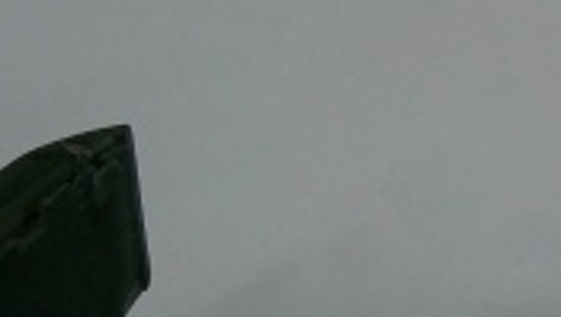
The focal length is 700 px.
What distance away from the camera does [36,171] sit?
0.081m

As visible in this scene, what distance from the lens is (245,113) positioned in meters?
0.216

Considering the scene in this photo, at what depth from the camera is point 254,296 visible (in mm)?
171

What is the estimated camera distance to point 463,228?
175mm

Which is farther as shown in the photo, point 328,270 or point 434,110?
point 434,110

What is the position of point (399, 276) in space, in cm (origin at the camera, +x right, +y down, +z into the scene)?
(2.9, 2.9, 16.8)

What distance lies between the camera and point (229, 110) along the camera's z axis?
0.218 metres

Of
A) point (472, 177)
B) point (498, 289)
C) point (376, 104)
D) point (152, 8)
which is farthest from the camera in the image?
point (152, 8)

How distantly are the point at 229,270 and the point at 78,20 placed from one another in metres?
0.127

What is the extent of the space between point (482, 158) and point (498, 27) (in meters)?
0.063

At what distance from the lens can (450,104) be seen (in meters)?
0.207

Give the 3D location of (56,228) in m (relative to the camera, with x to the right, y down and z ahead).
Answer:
(-0.022, 0.007, 0.077)

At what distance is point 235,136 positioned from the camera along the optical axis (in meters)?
0.210

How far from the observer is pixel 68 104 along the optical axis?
0.754 feet

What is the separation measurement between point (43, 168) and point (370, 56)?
160 millimetres

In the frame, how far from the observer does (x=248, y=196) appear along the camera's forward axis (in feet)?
0.633

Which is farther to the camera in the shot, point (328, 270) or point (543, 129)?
point (543, 129)

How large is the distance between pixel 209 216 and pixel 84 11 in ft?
0.372

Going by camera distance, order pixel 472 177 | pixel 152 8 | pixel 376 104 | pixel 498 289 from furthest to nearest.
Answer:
pixel 152 8 → pixel 376 104 → pixel 472 177 → pixel 498 289

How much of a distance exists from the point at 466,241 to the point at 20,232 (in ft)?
0.402

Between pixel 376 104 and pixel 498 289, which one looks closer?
pixel 498 289

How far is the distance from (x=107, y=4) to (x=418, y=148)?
0.440 feet

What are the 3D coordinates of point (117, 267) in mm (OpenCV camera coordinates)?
(-18, 13, 88)
